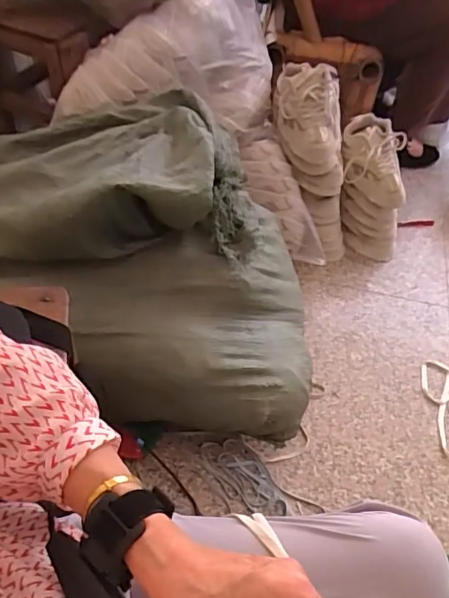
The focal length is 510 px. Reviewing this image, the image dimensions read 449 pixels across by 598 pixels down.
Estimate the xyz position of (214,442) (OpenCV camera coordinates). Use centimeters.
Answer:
(-2.0, 28.5, 94.9)

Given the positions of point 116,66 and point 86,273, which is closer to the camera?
point 86,273

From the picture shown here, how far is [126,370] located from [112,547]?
0.505 metres

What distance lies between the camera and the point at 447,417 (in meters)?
1.034

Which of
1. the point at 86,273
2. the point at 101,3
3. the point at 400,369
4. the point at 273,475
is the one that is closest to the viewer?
the point at 86,273

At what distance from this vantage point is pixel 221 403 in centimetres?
82.2

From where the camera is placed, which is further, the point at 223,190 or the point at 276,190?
the point at 276,190

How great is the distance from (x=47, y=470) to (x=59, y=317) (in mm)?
288

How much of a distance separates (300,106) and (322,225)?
0.273 metres

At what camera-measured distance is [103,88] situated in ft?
3.240

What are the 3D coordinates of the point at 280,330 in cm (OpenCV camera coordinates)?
(9.8, 6.6, 90.1)

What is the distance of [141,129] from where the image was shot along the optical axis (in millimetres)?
889

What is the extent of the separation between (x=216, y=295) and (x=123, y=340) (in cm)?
16.6

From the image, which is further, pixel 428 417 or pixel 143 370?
pixel 428 417

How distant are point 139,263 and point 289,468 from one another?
1.547ft

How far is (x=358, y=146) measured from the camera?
1.287 meters

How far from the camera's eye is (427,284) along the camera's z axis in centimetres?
134.2

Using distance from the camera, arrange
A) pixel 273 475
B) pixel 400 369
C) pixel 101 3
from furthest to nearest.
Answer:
pixel 400 369
pixel 101 3
pixel 273 475

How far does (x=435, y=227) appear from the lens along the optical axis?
4.966 ft

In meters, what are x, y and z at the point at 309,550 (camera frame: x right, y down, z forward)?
(0.067, 0.199, 0.367)

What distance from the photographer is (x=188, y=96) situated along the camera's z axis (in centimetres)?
90.7

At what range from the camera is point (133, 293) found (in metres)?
0.802

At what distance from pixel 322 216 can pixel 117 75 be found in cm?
56.3
